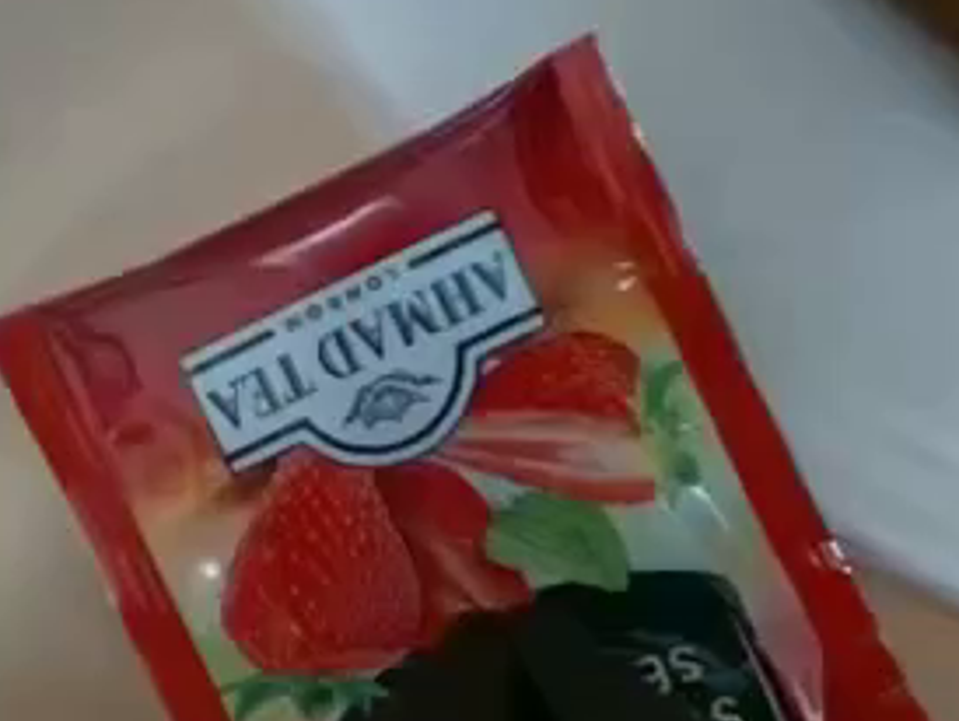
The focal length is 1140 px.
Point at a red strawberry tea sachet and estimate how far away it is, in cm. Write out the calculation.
Pixel: (397, 411)
Endpoints: (160, 683), (755, 395)
Apparent size = sqrt((755 - 160)**2 + (683 - 395)**2) = 661 px
Real size ~ 6.2 cm
Distance = focal length * real size / apparent size = 1140 * 6.2 / 661 = 10.7 cm
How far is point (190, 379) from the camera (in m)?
0.108
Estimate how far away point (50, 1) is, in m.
0.119
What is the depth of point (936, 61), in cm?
11.9
